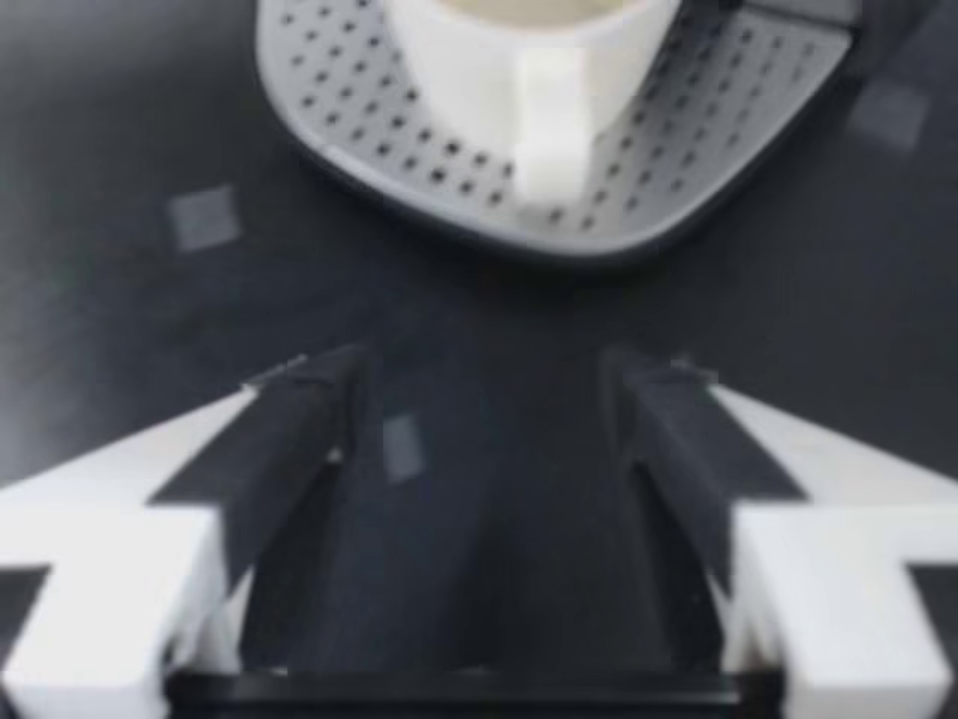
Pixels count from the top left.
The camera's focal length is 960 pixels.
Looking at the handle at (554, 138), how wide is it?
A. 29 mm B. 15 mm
B
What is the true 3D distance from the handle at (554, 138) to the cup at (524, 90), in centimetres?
1.2 cm.
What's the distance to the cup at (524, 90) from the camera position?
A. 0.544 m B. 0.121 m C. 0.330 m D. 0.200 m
D
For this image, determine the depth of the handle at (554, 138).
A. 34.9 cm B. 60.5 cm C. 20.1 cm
C
